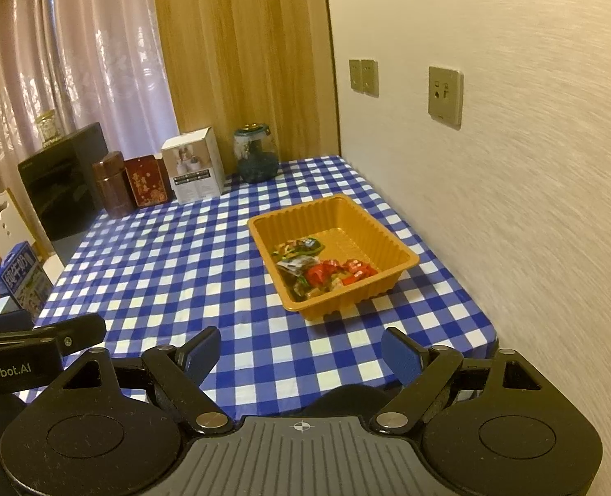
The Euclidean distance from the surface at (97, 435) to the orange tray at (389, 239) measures 48.4 cm.
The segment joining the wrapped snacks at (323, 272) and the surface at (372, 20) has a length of 54.3 cm.
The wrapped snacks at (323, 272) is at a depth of 47.4 cm.
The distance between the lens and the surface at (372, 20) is 51.7 cm.
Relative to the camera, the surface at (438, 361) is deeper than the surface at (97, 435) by 4.0 cm.
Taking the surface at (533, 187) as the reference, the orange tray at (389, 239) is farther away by 21.1 cm.
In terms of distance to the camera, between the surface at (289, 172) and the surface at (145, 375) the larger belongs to the surface at (289, 172).
